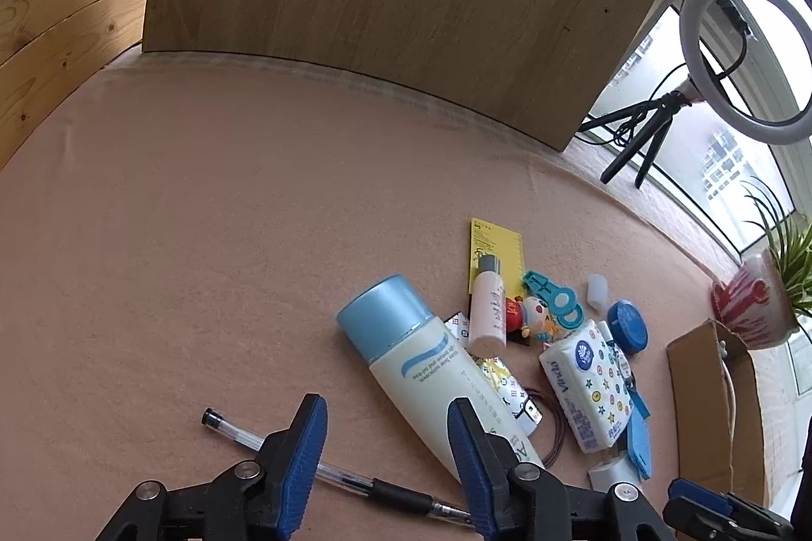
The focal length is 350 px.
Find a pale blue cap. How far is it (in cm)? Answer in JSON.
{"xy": [389, 311], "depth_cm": 15.8}
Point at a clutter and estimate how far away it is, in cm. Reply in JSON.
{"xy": [587, 381], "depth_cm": 17.7}
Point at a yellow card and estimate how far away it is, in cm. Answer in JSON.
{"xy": [486, 237], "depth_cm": 23.8}
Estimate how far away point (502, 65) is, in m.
0.286
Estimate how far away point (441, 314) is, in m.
0.199
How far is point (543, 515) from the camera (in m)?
0.061
